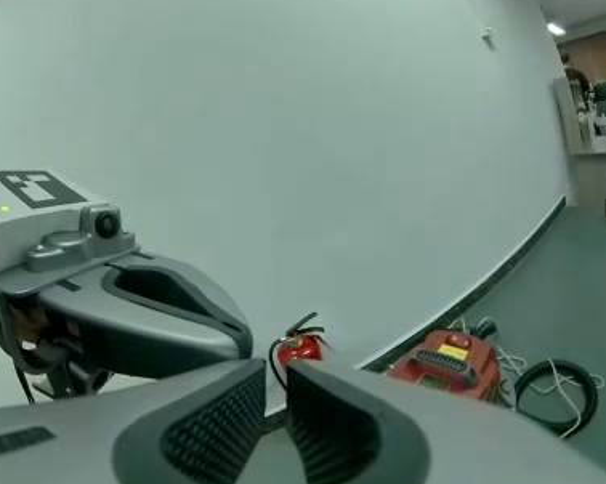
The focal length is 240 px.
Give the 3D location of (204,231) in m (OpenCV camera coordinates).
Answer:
(-0.273, -0.029, 0.632)

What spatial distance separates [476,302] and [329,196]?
39.11 inches

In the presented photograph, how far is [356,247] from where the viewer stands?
80.6 cm

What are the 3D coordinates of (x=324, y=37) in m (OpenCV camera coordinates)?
(0.091, -0.677, 0.665)

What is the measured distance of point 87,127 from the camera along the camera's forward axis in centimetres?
47.1

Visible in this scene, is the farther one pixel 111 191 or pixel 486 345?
pixel 111 191

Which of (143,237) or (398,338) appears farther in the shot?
(398,338)

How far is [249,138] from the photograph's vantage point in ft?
2.090

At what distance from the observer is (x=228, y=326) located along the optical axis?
0.328 ft

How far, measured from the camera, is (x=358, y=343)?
875 mm

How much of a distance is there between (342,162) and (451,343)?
1.909 ft

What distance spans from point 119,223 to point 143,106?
0.614 m

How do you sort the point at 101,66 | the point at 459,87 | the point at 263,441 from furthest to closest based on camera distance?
the point at 459,87
the point at 263,441
the point at 101,66

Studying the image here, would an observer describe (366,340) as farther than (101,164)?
Yes

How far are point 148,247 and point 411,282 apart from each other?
0.929 meters

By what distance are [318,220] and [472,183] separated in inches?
30.77

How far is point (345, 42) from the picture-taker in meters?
0.691

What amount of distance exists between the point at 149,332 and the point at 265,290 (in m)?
0.651

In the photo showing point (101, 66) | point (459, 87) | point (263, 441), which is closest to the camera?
point (101, 66)

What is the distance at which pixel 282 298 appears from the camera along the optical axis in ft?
2.430

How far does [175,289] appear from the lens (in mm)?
134

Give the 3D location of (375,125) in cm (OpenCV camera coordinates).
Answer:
(25.4, -39.2, 76.9)

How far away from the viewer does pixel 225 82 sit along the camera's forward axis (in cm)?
58.8
